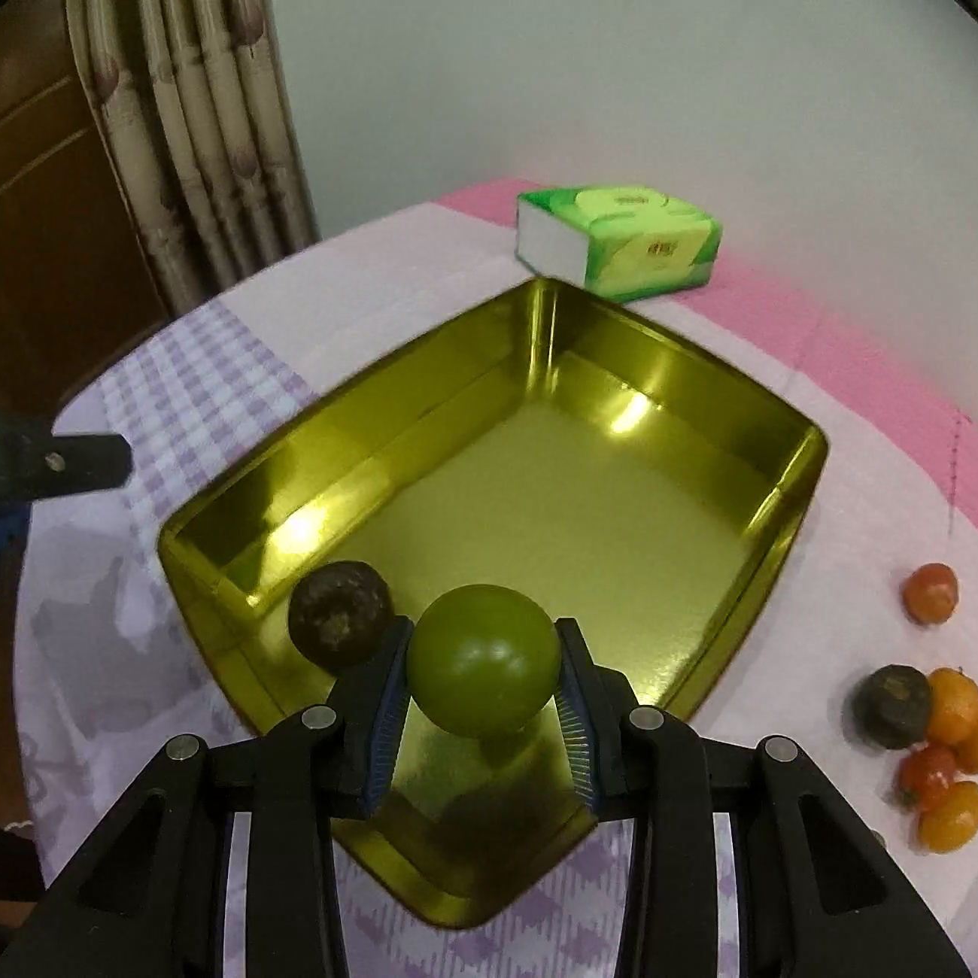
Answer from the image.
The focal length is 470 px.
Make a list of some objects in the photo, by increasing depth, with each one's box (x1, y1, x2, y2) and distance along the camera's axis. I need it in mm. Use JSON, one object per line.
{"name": "dark green round fruit", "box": [288, 560, 393, 675], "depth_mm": 153}
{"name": "gold metal tray", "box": [159, 279, 828, 927], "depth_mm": 225}
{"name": "green tissue pack", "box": [517, 185, 722, 302], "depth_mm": 257}

